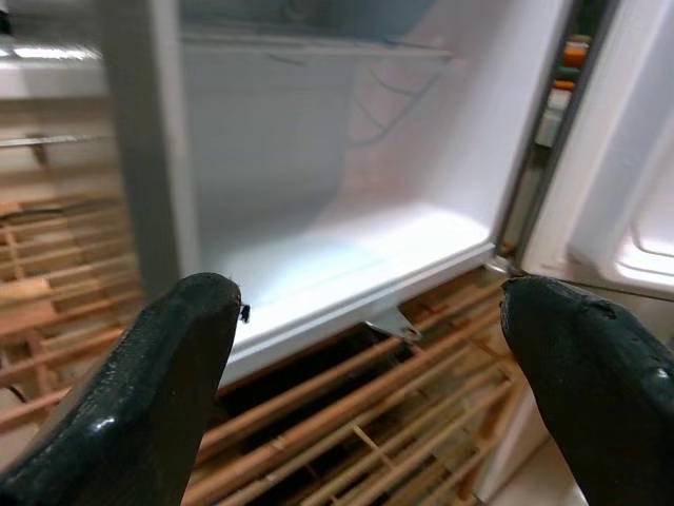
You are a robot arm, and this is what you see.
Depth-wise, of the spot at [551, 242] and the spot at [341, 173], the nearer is the spot at [551, 242].
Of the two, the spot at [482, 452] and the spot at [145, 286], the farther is the spot at [482, 452].
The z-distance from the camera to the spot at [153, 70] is 20 centimetres.
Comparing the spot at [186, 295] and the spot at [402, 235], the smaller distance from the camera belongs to the spot at [186, 295].
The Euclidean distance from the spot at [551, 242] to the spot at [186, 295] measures 45 centimetres.
